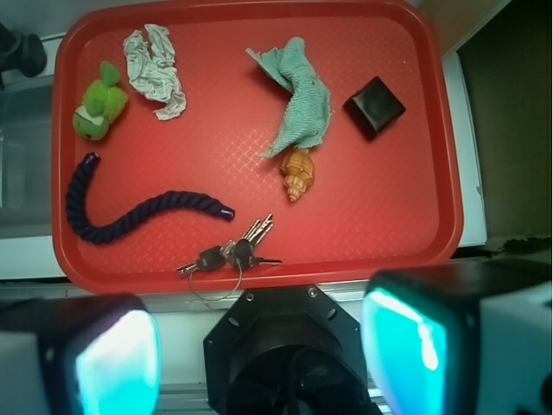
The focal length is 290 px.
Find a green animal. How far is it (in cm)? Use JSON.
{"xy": [104, 99], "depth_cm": 25.8}
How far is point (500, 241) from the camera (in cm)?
27.6
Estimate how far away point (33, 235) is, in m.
0.279
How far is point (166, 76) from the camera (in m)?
0.265
